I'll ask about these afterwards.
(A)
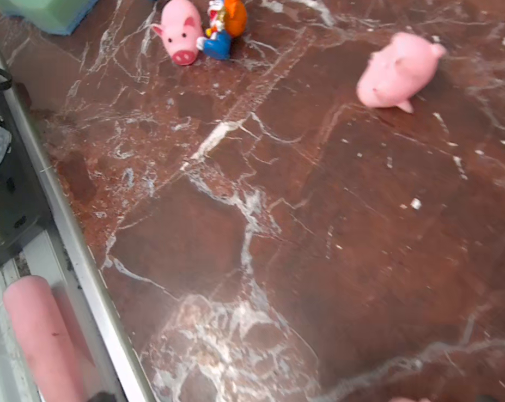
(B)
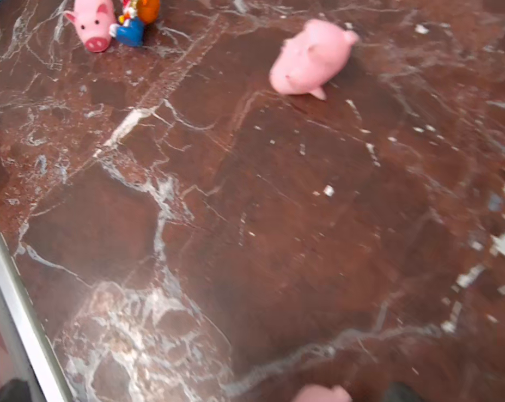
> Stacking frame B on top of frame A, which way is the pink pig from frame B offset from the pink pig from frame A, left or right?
left
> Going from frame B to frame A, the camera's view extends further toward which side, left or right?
left
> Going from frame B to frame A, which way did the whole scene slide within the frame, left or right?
right
